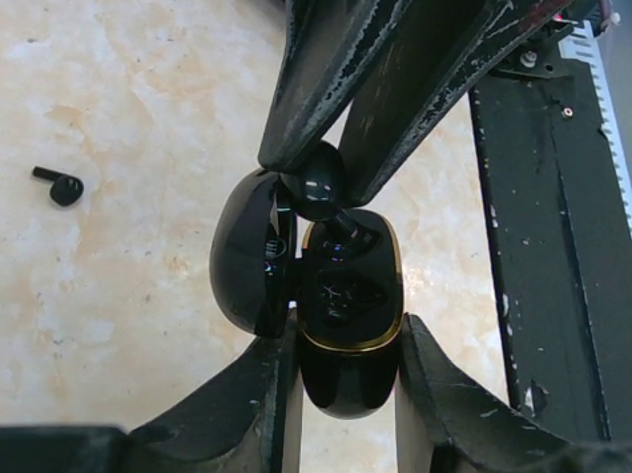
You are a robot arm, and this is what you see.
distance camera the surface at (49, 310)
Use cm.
31.3 cm
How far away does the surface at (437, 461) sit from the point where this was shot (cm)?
6.1 cm
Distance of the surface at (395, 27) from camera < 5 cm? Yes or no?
no
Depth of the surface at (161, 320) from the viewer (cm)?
32.4 cm
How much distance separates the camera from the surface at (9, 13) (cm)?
37.3 cm
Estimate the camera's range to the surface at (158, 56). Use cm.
38.8 cm
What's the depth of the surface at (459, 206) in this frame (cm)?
40.1 cm
